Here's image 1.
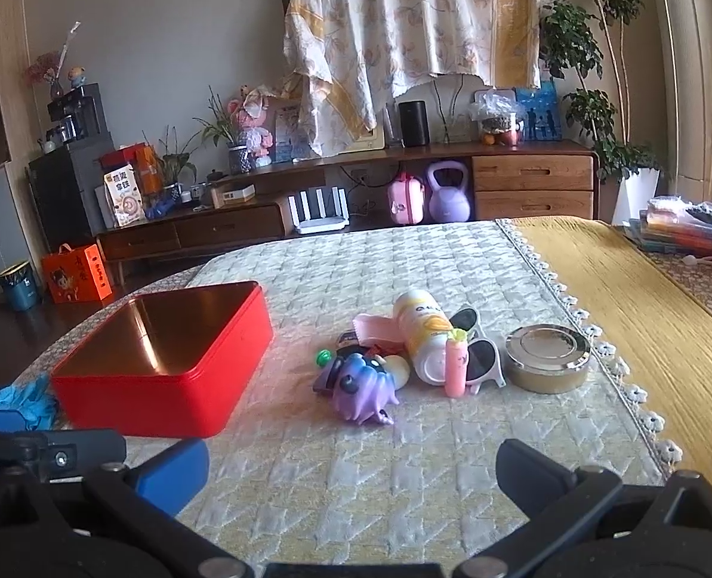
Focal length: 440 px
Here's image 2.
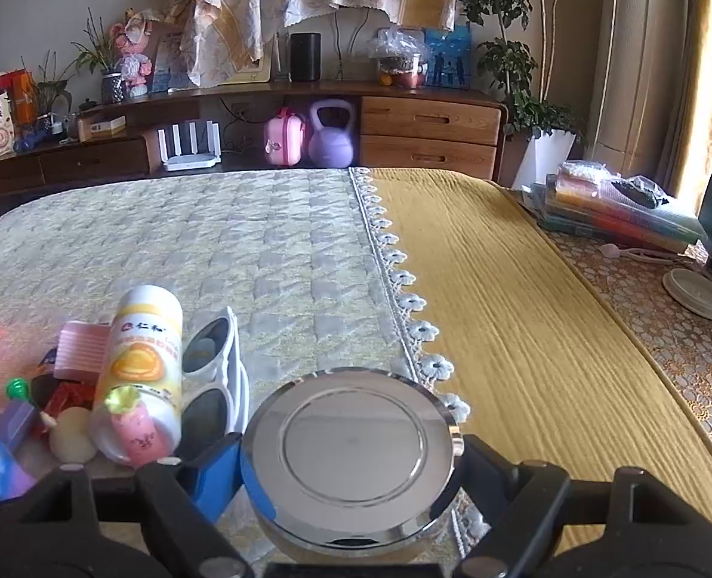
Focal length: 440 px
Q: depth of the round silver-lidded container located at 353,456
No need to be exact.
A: approximately 4 inches
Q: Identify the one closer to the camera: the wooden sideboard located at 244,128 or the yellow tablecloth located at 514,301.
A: the yellow tablecloth
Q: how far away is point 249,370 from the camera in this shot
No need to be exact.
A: approximately 10 inches
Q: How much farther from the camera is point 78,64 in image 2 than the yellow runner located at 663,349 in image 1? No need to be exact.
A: 51 inches
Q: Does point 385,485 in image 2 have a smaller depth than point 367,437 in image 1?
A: yes
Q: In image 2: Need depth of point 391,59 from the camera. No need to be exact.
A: approximately 59 inches
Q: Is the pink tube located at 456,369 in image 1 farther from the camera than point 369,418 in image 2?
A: yes
